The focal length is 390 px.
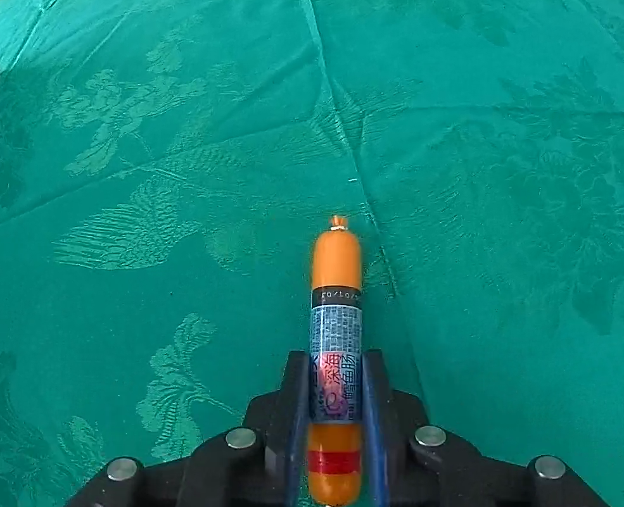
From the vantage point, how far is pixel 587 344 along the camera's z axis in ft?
0.424

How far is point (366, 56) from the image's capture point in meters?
0.191

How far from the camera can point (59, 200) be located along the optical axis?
0.533 feet

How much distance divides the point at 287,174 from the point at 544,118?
141 mm

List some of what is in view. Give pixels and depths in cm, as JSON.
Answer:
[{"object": "sausage", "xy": [336, 328], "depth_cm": 11.5}, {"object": "green cloth", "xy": [455, 81], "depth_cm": 18.3}]

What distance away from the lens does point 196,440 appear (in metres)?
0.123

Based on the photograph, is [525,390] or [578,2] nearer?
[525,390]

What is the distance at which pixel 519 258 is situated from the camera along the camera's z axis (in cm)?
14.5

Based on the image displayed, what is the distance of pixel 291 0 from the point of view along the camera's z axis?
21.5cm

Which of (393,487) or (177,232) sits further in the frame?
(177,232)

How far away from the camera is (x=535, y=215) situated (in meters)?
0.152

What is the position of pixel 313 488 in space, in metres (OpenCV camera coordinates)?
(0.000, 0.070, 0.102)

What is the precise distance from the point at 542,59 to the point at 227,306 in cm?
23.3

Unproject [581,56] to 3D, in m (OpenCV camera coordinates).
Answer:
(0.185, -0.141, 0.199)

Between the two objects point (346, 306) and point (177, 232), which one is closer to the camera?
point (346, 306)

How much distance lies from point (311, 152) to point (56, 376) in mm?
146

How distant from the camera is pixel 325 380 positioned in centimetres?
11.0

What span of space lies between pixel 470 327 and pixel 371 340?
38mm
